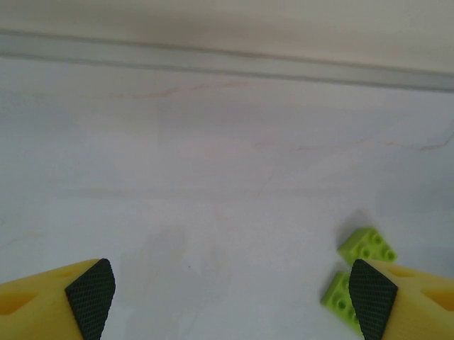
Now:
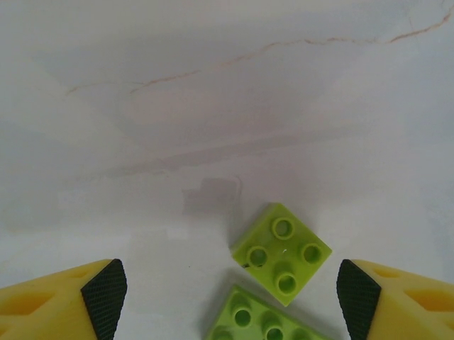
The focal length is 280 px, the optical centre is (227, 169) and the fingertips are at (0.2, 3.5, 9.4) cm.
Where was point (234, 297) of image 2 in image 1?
[343, 278]
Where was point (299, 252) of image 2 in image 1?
[384, 253]
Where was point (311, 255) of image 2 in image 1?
[389, 256]
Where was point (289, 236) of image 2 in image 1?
[380, 244]
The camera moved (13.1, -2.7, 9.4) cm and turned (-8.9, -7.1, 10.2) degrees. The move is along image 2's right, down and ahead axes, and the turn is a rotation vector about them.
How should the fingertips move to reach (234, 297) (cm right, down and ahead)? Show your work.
Match in image 1: (343, 278)
Lens distortion: small
Corrected for the turn = (343, 278) rotated by (8.9, 7.1, -10.2) degrees = (394, 210)
Shift in x = 394 − 234 = 160 px
Pixels from centre = 394 − 227 = 167 px
Depth = (focal length × move right − pixels from centre × move ahead) ÷ shift = (280 × 13.1 − 167 × 9.4) ÷ 160 = (3668 − 1569.8) ÷ 160 = 2098.2 ÷ 160 = 13.1 cm
Right of the camera = (x − centre x) × depth ÷ focal length = (234 − 227) × 13.1 ÷ 280 = 0.3 cm
Down from the camera = (y − centre y) × depth ÷ focal length = (297 − 169) × 13.1 ÷ 280 = 6.0 cm
Offset = (right, down, depth) − fingertips = (0.3, 6.0, 13.1) − (0.2, 3.5, 9.4) = (0.1, 2.5, 3.7) cm
Between the fingers? no
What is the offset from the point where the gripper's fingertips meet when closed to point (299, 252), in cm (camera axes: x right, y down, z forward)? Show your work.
Match in image 1: (384, 253)
Lens distortion: small
Corrected for the turn = (384, 253) rotated by (8.9, 7.1, -10.2) degrees = (438, 179)
Shift in x = 438 − 299 = 139 px
Pixels from centre = 438 − 227 = 211 px
Depth = (focal length × move right − pixels from centre × move ahead) ÷ shift = (280 × 13.1 − 211 × 9.4) ÷ 139 = (3668 − 1983.4) ÷ 139 = 1684.6 ÷ 139 = 12.1 cm
Right of the camera = (x − centre x) × depth ÷ focal length = (299 − 227) × 12.1 ÷ 280 = 3.1 cm
Down from the camera = (y − centre y) × depth ÷ focal length = (252 − 169) × 12.1 ÷ 280 = 3.6 cm
Offset = (right, down, depth) − fingertips = (3.1, 3.6, 12.1) − (0.2, 3.5, 9.4) = (2.9, 0.1, 2.7) cm
Between the fingers? no
